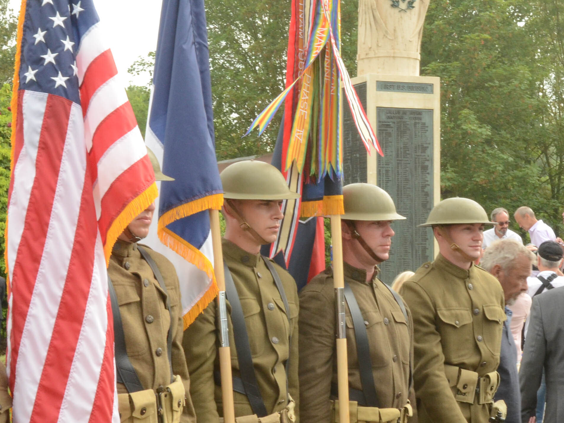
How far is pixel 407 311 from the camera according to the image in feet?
17.0

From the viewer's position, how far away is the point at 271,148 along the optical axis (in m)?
29.3

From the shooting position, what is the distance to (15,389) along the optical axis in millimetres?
3672

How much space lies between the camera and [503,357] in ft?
19.7

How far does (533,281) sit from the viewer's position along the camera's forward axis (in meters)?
9.77

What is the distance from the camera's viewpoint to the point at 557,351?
6175 millimetres

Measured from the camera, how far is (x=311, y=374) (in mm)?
4744

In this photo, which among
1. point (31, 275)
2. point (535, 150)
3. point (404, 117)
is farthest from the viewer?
point (535, 150)

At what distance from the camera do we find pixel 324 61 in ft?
16.7

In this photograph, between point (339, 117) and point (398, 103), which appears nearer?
point (339, 117)

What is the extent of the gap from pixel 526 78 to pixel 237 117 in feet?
29.2

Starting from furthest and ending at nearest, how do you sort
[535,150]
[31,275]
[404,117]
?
[535,150] → [404,117] → [31,275]

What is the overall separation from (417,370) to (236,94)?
24094 mm

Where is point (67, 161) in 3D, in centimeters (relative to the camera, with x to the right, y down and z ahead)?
(-83, -20, 396)

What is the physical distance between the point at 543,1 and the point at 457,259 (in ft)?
77.3

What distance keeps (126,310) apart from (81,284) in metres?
0.31

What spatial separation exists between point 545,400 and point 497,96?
20578 mm

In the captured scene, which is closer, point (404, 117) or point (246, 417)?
point (246, 417)

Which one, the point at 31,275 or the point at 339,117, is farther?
the point at 339,117

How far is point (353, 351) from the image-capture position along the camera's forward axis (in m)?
4.87

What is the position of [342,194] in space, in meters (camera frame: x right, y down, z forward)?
(0.31, -0.09, 5.09)

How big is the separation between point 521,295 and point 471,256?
3.83m

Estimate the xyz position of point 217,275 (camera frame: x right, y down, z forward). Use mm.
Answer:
(-282, 285, 4417)
